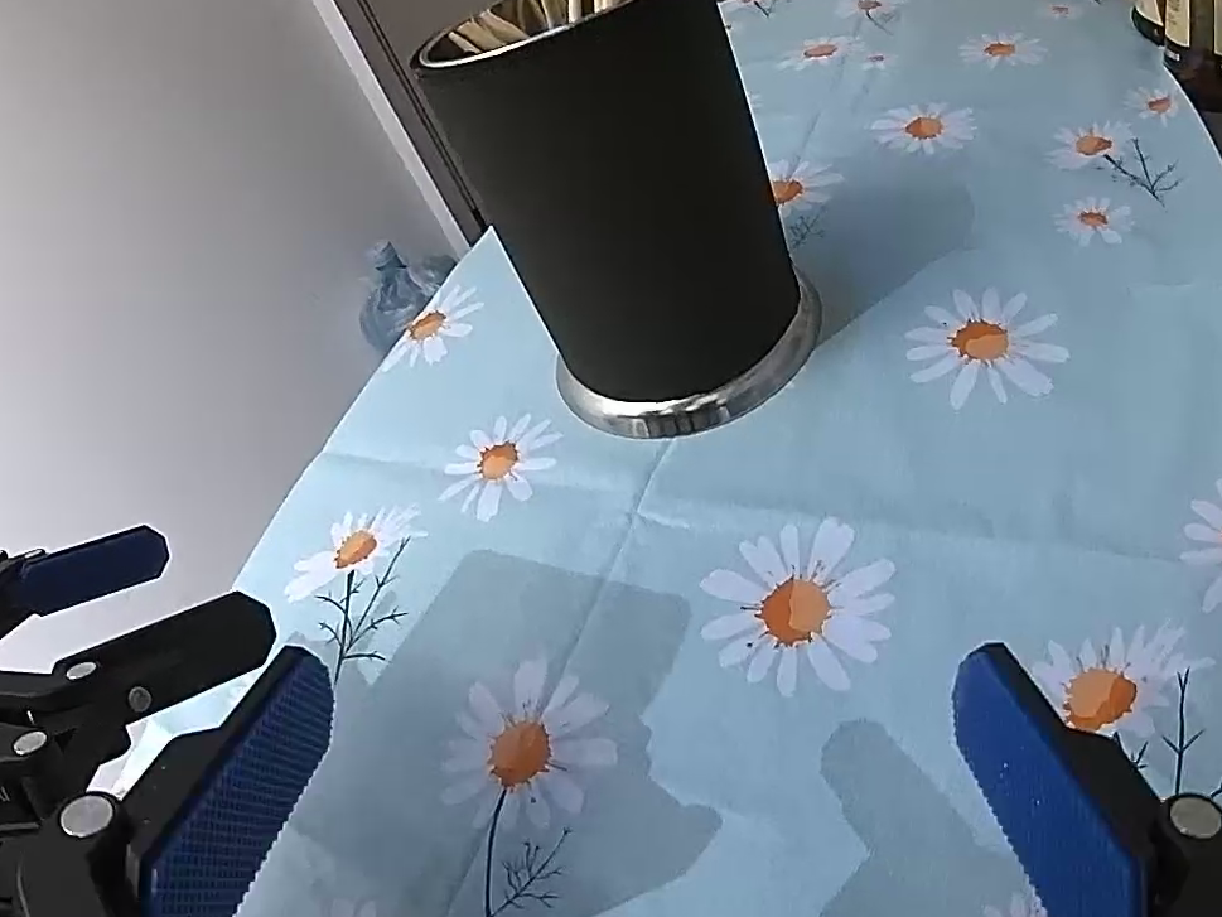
From the viewpoint of the camera, is the daisy-print cloth at x=896, y=487 to the right or left of the black cylindrical holder at x=616, y=201? Right.
Is the black cylindrical holder at x=616, y=201 too wide for the fingers, given they open to 7.3 centimetres? True or false? True.
Given the daisy-print cloth at x=896, y=487, is the black cylindrical holder at x=616, y=201 down or up from it in the picture? Up.
